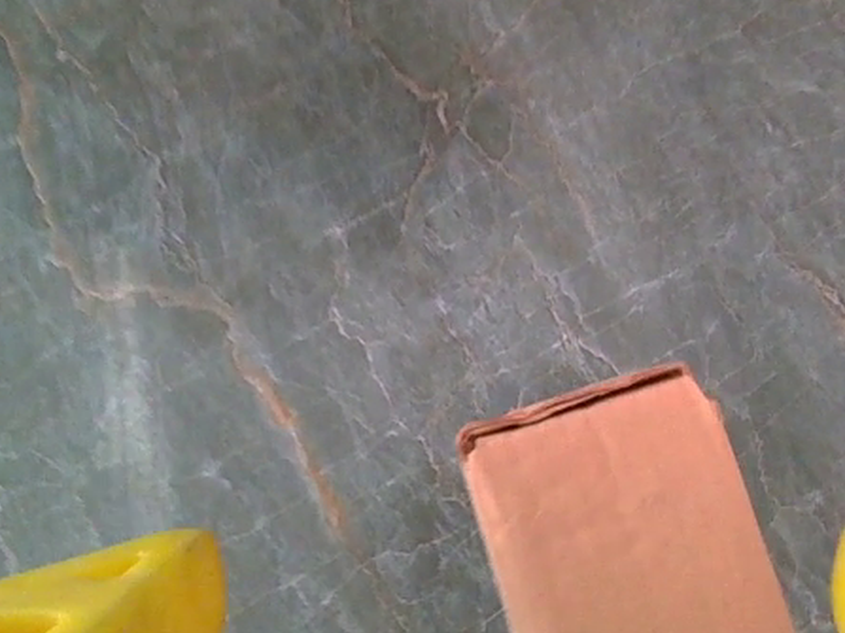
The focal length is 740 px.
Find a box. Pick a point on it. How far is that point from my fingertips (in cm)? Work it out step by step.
Where the fingertips would meet: pixel (526, 560), depth ≈ 9.3 cm
Box: pixel (643, 601), depth ≈ 11.1 cm
Forward = object depth - fingertip depth = 11.1 - 9.3 = 1.8 cm
Right of the fingertips ≈ 1.8 cm
Down from the fingertips ≈ 1.3 cm
Distance = √(forward² + right² + down²) = √(1.8² + 1.8² + 1.3²) = 2.9 cm
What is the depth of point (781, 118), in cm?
23.8
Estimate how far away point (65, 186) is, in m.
0.229
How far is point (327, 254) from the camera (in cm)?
22.7
